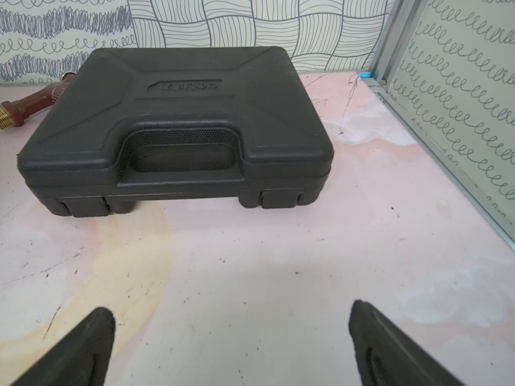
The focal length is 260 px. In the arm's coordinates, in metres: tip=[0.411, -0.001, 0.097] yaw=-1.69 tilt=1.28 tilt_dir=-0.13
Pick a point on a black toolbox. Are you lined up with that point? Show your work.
Black toolbox: pixel (165, 122)
Spot straight below the gripper: (228, 373)
Gap right in the picture ≈ -0.053 m
Gap up in the picture ≈ 0.141 m
Picture right, in the arm's axes = (cos(yaw), sin(yaw)) = (cos(-1.69), sin(-1.69)) = (-0.119, -0.993)
Picture up, in the arm's axes = (-sin(yaw), cos(yaw)) = (0.993, -0.119)
Move = gap right × picture right + gap up × picture up = -0.053 × (-0.119, -0.993) + 0.141 × (0.993, -0.119) = (0.146, 0.036) m
Goal = tip + move = (0.411, -0.001) + (0.146, 0.036) = (0.557, 0.035) m
Distance to move = √(0.146² + 0.036²) = 0.150 m
Lined up (within 0.02 m)? 0.150 ≥ 0.02, so no
